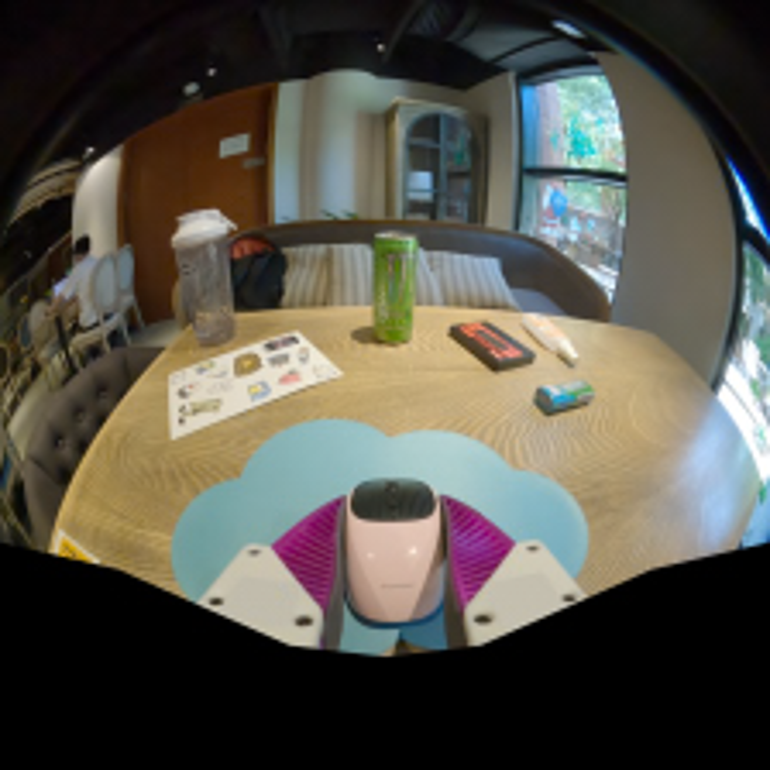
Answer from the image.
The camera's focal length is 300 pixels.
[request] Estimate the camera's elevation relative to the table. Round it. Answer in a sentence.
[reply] It's 0.20 meters up.
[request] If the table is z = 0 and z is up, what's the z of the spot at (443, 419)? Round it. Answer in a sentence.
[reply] Its height is 0.00 meters.
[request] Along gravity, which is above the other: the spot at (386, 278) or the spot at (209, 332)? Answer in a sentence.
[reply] It's the spot at (386, 278).
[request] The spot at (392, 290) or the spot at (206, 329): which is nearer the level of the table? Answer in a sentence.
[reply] The spot at (206, 329) is lower.
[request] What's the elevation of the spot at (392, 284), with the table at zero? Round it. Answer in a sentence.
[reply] Its height is 0.09 meters.
